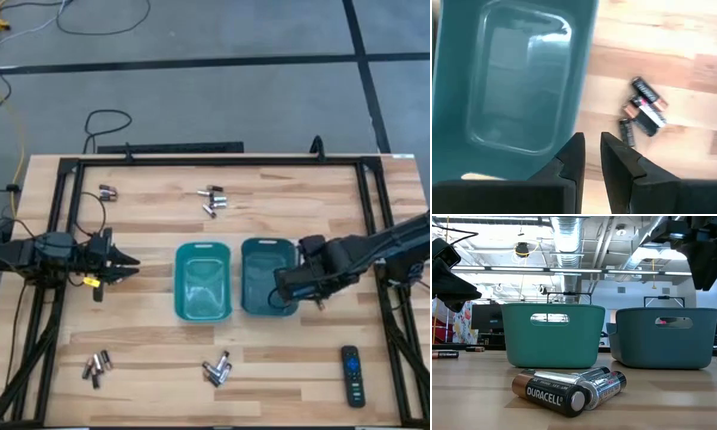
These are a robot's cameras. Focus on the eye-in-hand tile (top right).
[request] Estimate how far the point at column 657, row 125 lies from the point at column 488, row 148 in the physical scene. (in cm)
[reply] ~20.4 cm
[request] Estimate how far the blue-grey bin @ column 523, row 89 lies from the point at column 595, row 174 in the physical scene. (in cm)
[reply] ~14.0 cm
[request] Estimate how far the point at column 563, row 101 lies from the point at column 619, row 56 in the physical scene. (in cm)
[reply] ~8.5 cm
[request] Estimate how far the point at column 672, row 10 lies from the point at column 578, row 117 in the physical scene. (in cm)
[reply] ~16.4 cm
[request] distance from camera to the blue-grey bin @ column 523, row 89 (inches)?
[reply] ~9.0 in
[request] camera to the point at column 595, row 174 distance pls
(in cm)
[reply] ~24.6 cm
